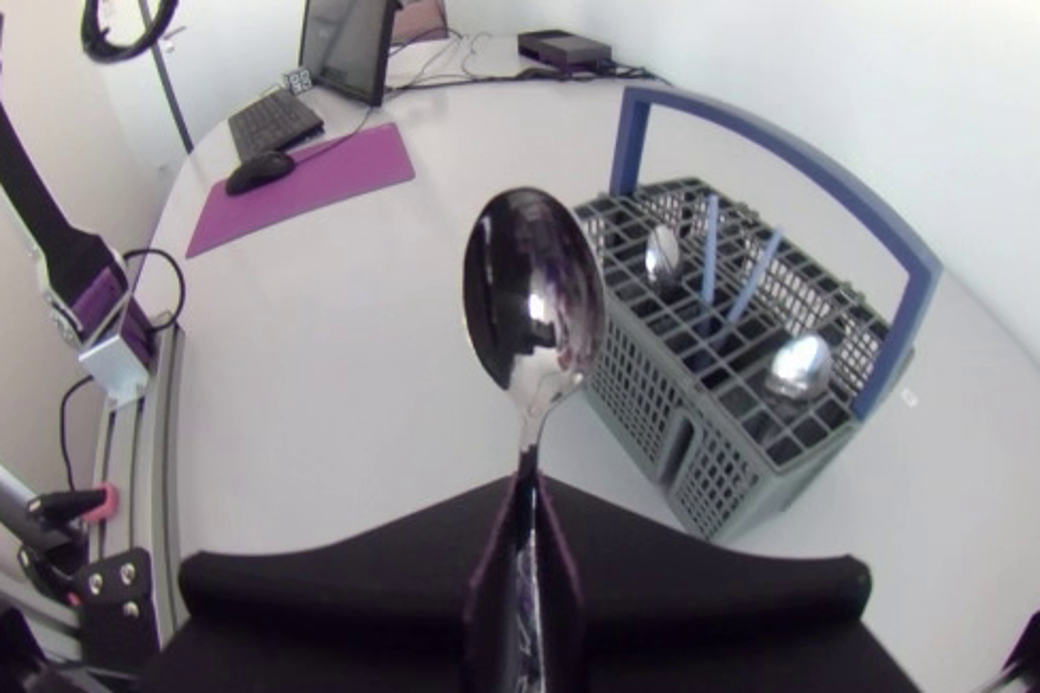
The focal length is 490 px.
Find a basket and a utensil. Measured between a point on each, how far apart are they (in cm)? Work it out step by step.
Basket: pixel (734, 446), depth ≈ 20.8 cm
Utensil: pixel (663, 246), depth ≈ 24.6 cm
Offset in the image plane ≈ 10.3 cm
Depth offset = 24.6 − 20.8 = 3.8 cm
Straight-line distance = √(offset in the image plane² + depth offset²) = √(10.3² + 3.8²) = 11.0 cm
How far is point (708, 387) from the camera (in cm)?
22.9
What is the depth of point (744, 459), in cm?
20.4
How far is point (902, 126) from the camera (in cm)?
45.4
